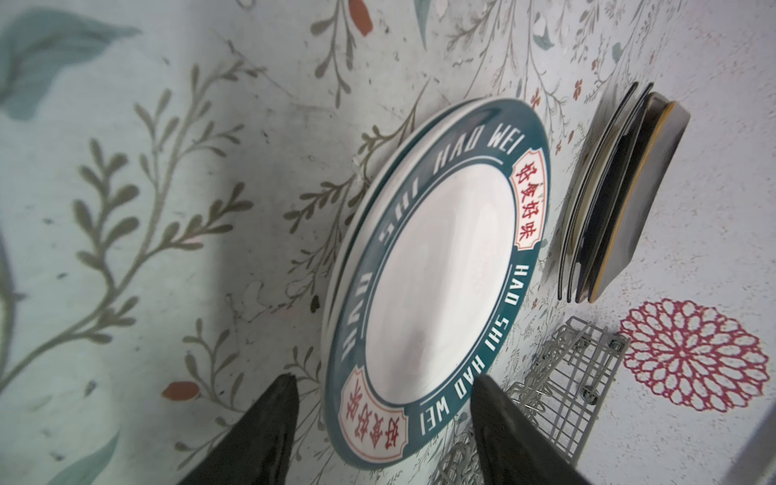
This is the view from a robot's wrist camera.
### Looking at the image, is the round printed plate at pixel [424, 317] to the left or to the right of the gripper's fingertips?
Options: right | left
right

### Does a 3cm forward stroke of the gripper carry the fingertips past the round printed plate at pixel [424, 317]?
Options: Yes | No
No

### Should the round printed plate at pixel [424, 317] go down or up in the frame in order to reach the outermost plate at pixel [378, 430]?
Options: up | down
down

